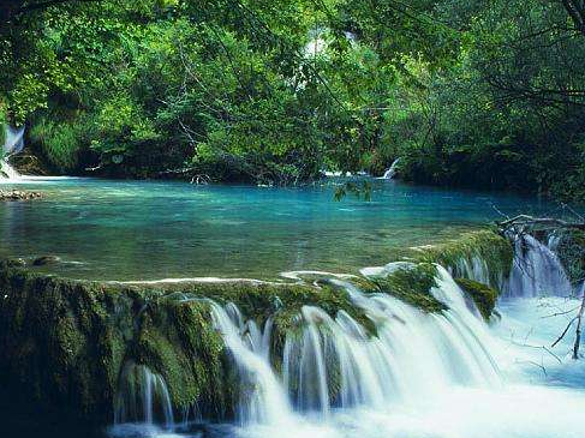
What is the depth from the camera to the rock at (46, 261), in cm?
771.1
